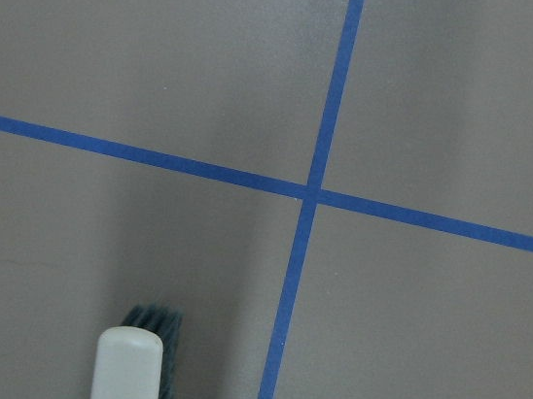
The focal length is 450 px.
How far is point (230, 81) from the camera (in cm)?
31.2
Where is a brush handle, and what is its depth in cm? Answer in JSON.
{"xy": [128, 361], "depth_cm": 25.1}
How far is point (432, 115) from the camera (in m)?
0.305
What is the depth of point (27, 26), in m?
0.321
